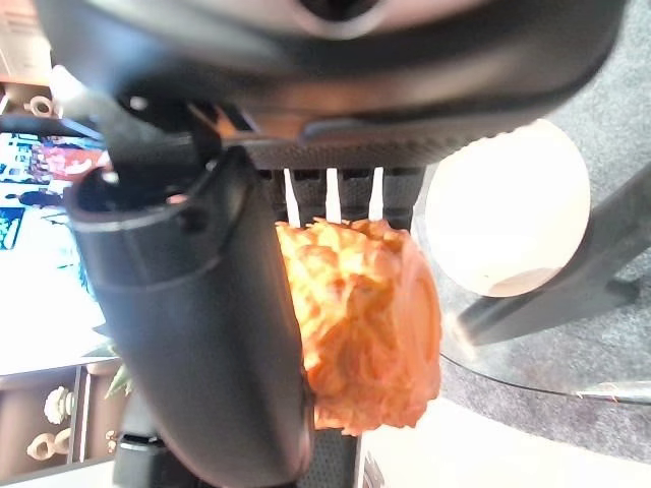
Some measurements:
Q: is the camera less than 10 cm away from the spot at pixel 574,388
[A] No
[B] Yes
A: [A]
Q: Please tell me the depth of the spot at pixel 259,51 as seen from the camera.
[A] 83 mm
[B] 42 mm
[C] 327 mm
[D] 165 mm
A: [B]
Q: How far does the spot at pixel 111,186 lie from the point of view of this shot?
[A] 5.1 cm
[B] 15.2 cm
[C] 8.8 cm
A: [A]
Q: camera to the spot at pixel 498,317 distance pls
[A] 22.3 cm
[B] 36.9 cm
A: [B]
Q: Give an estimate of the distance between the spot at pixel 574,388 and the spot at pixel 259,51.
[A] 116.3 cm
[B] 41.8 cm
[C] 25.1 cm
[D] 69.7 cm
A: [B]
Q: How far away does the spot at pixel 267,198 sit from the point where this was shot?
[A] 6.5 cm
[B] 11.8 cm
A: [A]
